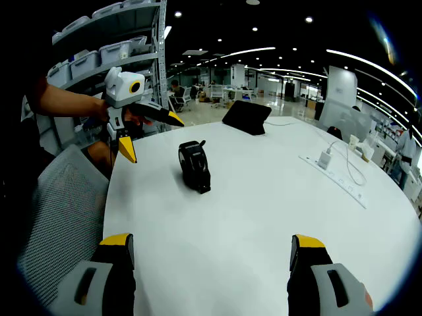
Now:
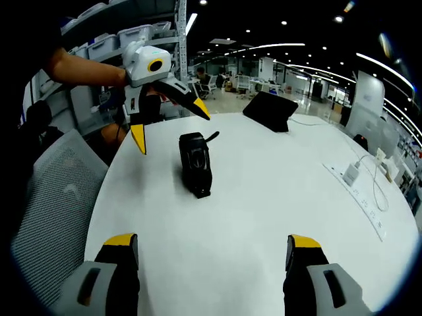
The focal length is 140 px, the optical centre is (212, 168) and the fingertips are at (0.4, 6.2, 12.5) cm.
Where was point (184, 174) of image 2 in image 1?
[184, 176]
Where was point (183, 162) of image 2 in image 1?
[183, 166]
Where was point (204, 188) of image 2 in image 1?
[205, 184]
